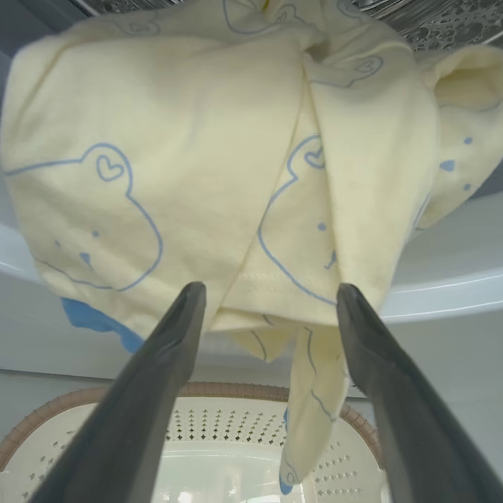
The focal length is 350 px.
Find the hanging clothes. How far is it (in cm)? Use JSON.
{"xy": [216, 181], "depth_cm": 12.7}
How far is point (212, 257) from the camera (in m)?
0.138
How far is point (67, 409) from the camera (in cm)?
25.2
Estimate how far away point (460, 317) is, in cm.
20.6
